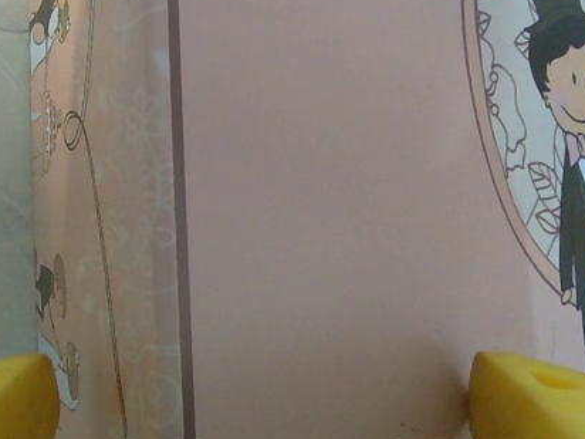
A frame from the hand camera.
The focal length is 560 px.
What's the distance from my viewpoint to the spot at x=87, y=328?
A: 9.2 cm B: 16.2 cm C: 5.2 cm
A
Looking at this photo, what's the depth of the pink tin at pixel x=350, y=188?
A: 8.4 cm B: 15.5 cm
A
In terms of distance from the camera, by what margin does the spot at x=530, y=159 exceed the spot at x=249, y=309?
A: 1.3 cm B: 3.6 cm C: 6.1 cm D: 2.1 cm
B
